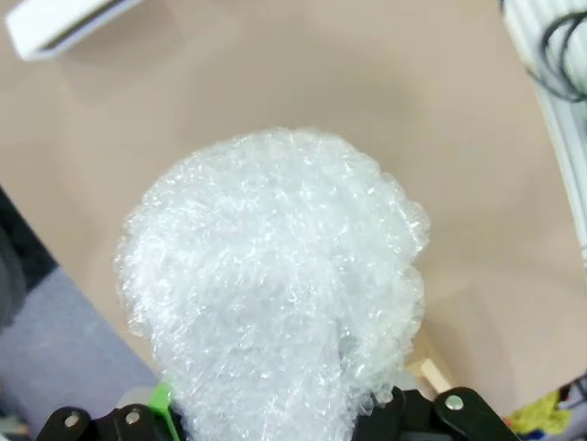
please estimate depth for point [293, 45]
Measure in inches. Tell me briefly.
In this image, the depth of point [293, 45] is roughly 15.7 inches.

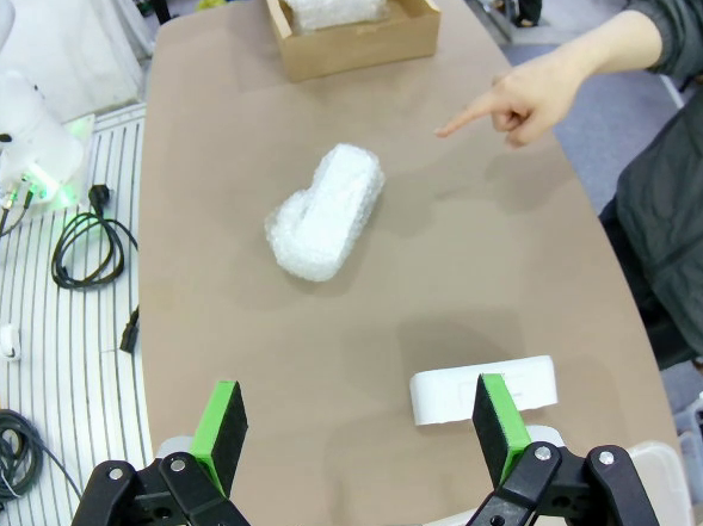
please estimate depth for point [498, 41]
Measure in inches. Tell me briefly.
In this image, the depth of point [498, 41] is roughly 80.9 inches.

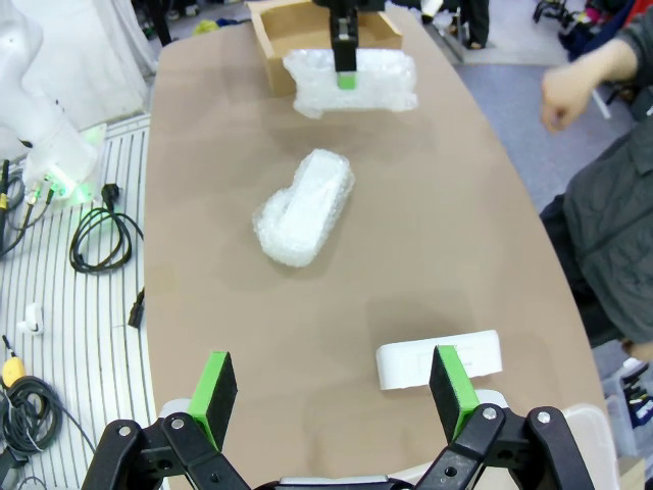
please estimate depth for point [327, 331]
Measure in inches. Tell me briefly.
In this image, the depth of point [327, 331] is roughly 17.9 inches.

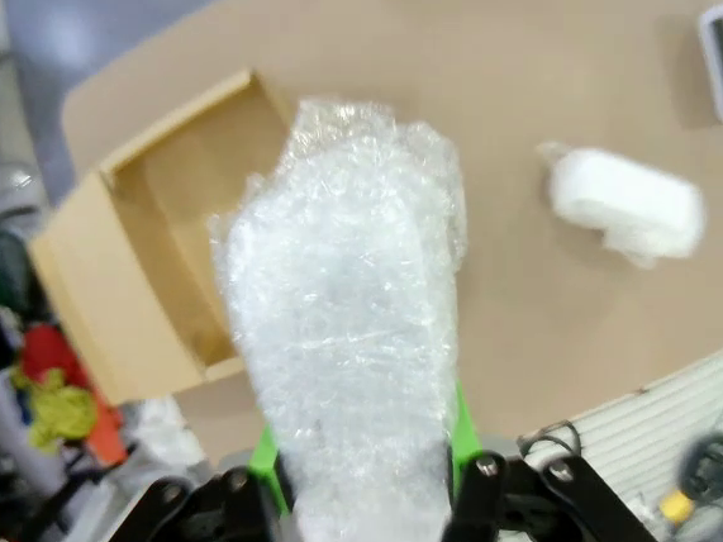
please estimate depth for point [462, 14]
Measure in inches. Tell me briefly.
In this image, the depth of point [462, 14] is roughly 16.5 inches.

